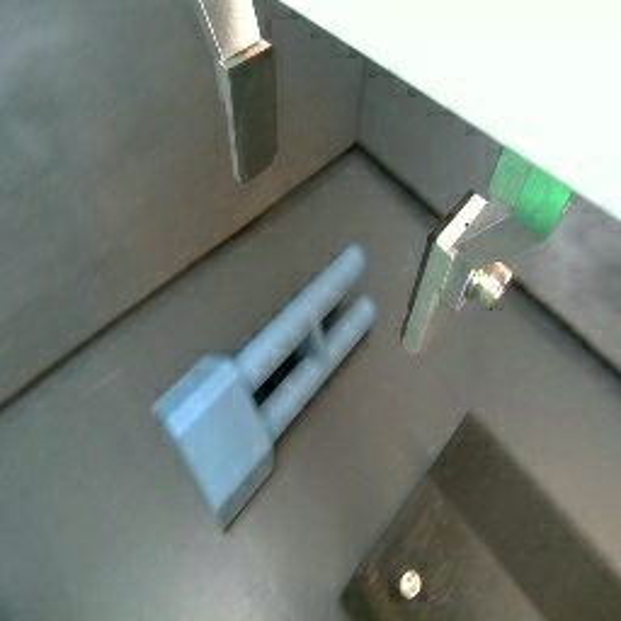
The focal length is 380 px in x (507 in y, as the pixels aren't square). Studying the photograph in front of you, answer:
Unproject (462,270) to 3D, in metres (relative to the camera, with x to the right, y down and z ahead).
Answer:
(0.045, -0.009, 0.108)

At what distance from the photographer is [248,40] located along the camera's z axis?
0.486ft

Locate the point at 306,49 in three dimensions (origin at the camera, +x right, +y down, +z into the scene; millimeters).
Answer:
(3, -179, 341)

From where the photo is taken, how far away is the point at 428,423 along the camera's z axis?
10.10 inches

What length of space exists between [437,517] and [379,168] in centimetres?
24.8

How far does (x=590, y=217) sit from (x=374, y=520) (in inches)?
9.01

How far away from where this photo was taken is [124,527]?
223mm

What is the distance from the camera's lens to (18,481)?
0.769ft

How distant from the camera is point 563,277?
285 millimetres

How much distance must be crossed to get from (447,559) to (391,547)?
0.031m

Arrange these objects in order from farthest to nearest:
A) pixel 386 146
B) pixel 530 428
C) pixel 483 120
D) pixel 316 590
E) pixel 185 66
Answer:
pixel 386 146
pixel 185 66
pixel 530 428
pixel 316 590
pixel 483 120

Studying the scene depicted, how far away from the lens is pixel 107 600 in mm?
207

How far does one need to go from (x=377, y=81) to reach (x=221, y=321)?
232 mm

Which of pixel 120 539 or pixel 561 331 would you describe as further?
pixel 561 331

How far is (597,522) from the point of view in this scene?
0.751 ft

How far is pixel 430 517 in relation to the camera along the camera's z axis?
22.3 centimetres

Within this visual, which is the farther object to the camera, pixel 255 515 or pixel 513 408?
pixel 513 408

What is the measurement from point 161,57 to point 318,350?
0.203m

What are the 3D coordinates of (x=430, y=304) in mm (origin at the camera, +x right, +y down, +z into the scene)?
(41, -2, 122)

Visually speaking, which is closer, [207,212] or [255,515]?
[255,515]

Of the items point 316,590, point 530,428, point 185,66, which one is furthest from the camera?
point 185,66

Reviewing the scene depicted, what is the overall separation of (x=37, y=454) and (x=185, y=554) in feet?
0.366

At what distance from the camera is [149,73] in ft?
0.914
